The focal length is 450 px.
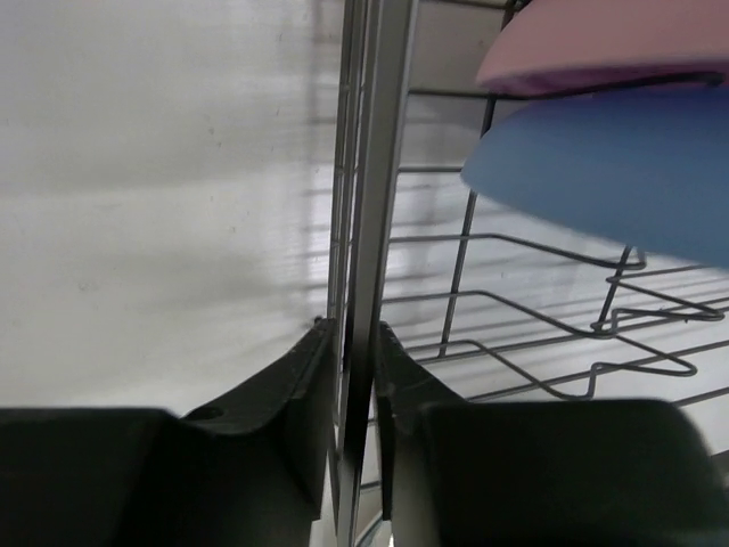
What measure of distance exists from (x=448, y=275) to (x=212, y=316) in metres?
0.124

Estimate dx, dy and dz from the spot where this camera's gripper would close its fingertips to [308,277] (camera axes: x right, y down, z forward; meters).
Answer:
(-0.023, -0.017, 0.065)

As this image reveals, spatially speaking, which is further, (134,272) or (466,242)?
(466,242)

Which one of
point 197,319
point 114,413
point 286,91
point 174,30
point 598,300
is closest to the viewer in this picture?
point 114,413

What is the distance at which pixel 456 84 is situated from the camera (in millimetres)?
194

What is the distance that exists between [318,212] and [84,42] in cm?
10.2

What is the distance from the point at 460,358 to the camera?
0.281 meters

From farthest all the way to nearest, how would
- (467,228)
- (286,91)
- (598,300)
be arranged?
(598,300), (467,228), (286,91)

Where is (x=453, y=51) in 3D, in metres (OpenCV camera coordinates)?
(0.036, -0.096, 0.187)

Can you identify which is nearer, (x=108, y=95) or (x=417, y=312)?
(x=108, y=95)

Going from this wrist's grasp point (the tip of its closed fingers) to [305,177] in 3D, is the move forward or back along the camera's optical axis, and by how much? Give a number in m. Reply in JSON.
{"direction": "forward", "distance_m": 0.041}

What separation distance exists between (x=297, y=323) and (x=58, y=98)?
132 millimetres

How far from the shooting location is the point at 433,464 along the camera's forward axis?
3.1 cm

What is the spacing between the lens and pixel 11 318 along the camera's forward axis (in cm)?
17.6

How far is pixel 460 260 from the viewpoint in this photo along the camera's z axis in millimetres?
243

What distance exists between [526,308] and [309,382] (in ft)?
0.725

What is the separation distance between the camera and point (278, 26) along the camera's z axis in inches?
6.31

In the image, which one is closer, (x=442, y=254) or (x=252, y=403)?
(x=252, y=403)

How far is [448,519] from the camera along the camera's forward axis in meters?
0.029

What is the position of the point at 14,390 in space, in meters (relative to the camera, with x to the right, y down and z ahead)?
(-0.152, 0.048, 0.190)

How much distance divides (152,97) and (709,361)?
1.593ft

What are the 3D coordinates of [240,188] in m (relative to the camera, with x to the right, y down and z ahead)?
(-0.052, -0.038, 0.183)

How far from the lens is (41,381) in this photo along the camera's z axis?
0.631ft

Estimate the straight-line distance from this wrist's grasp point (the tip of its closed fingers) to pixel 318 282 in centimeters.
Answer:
7.2

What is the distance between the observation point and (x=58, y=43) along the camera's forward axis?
0.141 metres

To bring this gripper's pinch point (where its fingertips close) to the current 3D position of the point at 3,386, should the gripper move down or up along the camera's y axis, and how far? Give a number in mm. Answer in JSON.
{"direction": "down", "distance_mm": 29}
